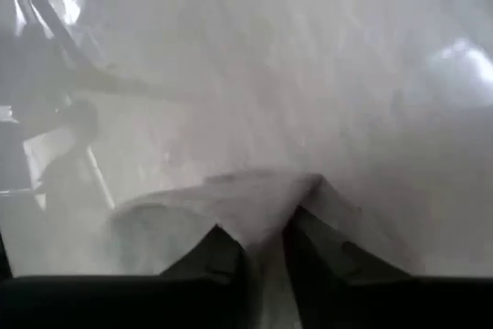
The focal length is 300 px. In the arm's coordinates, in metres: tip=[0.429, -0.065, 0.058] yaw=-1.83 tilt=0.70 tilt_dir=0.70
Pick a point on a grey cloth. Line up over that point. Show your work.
Grey cloth: at (265, 219)
Going straight down, the gripper lands at: (315, 202)
Offset right in the image ≈ 0.010 m (as if seen from straight overhead; perspective puts the point's pixel left of the landing spot)
Offset up in the image ≈ 0.002 m
Image right, in the arm's axes = (cos(yaw), sin(yaw)) = (cos(-1.83), sin(-1.83)) = (-0.256, -0.967)
Image up, in the arm's axes = (-sin(yaw), cos(yaw)) = (0.967, -0.256)
Move = offset right × image right + offset up × image up = 0.010 × (-0.256, -0.967) + 0.002 × (0.967, -0.256) = (-0.001, -0.010) m
Target = tip + move = (0.429, -0.065) + (-0.001, -0.010) = (0.428, -0.075) m
Length of the move = √((-0.001)² + (-0.010)²) = 0.010 m
Lined up before the move (within 0.02 m)? 0.010 < 0.02, so yes
